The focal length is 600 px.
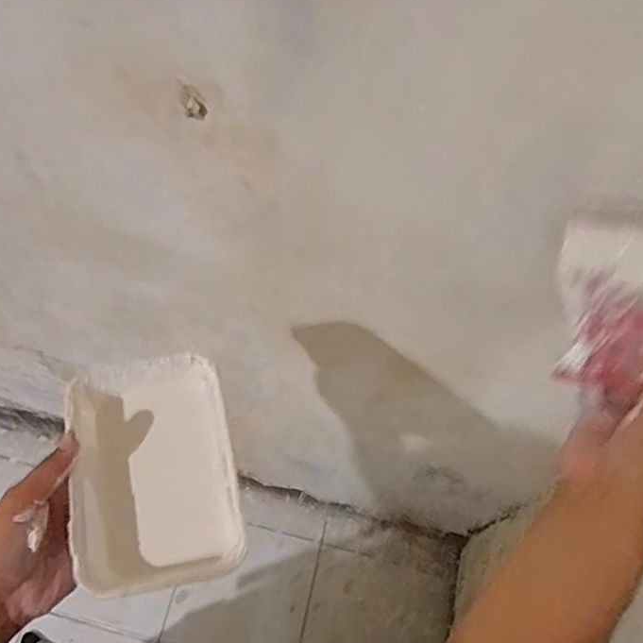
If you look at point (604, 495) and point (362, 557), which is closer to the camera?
point (604, 495)

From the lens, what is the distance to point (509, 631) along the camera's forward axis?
362 mm

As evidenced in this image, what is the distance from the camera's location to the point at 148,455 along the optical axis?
45.0 cm

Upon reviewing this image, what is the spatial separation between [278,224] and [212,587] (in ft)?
3.372

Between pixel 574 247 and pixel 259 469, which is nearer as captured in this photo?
pixel 574 247

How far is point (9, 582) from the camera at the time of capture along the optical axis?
37.2 cm

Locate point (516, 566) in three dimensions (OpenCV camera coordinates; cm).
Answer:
(12.3, 15.6, 38.0)

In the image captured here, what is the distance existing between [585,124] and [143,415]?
381mm

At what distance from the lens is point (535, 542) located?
380 mm

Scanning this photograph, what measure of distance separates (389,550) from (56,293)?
3.152ft

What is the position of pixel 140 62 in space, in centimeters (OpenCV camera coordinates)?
(-13.6, -19.1, 45.0)

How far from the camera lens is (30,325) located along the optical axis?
904 mm

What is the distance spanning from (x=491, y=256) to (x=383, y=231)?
0.091m

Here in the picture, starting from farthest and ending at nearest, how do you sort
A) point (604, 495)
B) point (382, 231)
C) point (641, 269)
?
point (382, 231) > point (641, 269) > point (604, 495)

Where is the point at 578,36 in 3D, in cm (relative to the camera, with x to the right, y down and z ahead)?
(15.0, -16.7, 38.8)

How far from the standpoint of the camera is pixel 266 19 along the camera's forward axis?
368mm

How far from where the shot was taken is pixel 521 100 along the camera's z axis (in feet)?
1.352

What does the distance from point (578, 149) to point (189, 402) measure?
33.0 centimetres

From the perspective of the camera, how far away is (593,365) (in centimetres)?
42.3

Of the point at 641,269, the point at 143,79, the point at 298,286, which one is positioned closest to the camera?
the point at 641,269

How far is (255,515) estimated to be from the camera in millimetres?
1390

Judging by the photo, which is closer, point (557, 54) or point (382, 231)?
point (557, 54)

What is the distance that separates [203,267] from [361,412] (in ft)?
1.115
